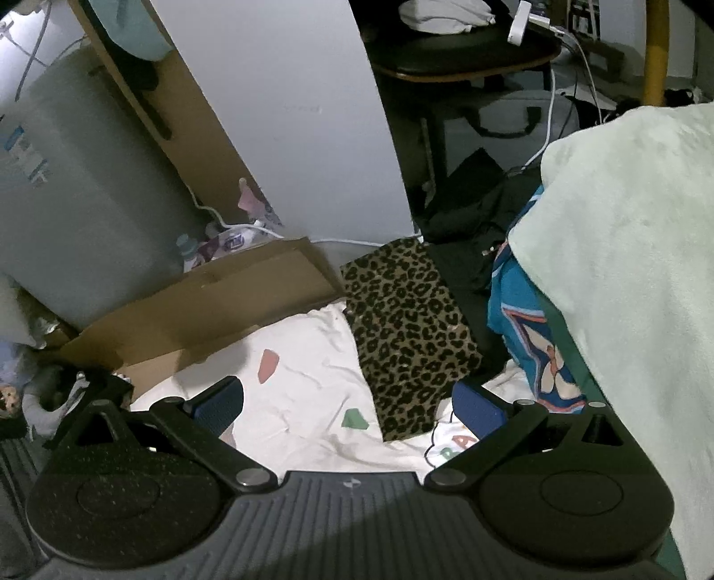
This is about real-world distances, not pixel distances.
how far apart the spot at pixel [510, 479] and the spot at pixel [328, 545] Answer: 0.036 m
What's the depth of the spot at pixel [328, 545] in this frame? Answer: 0.041 m
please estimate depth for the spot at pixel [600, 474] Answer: 0.048 m
